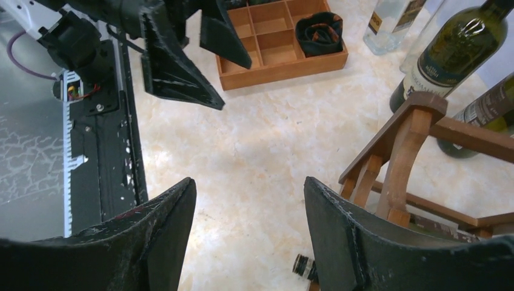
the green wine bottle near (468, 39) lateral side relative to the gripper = right
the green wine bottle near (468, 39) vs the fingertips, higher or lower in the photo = higher
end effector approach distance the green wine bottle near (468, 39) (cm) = 24
